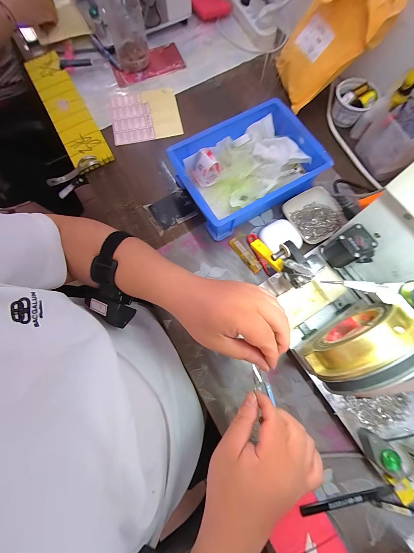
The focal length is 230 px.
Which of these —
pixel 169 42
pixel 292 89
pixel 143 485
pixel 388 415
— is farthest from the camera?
pixel 169 42

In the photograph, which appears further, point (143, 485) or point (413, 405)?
point (413, 405)

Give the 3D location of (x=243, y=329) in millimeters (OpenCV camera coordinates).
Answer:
(33, 48, 207)

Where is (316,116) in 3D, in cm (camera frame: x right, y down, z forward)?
(23.7, -34.5, 49.1)

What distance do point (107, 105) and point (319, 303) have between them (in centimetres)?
66.8

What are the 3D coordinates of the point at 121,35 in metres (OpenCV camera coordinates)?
(-0.218, -0.612, 0.579)

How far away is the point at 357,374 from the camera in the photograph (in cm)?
20.0

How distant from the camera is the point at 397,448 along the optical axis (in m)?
0.33

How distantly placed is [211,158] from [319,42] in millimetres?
320

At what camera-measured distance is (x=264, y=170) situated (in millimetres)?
420

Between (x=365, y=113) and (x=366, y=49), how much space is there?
0.330ft

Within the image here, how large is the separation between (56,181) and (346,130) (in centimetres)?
64.1

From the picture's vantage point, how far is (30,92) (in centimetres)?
71.4

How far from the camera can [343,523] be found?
325 mm

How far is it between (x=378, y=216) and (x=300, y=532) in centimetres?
43.2

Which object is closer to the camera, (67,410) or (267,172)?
(67,410)

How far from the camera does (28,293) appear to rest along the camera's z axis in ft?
0.72

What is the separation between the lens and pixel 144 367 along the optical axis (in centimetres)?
30.2

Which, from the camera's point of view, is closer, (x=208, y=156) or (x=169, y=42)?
(x=208, y=156)

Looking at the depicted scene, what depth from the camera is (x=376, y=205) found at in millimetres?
298

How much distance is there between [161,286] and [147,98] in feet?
1.75

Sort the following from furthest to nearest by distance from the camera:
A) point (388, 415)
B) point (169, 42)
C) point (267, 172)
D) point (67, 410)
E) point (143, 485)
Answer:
point (169, 42) > point (267, 172) > point (388, 415) > point (143, 485) > point (67, 410)

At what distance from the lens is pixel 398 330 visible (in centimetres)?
20.2
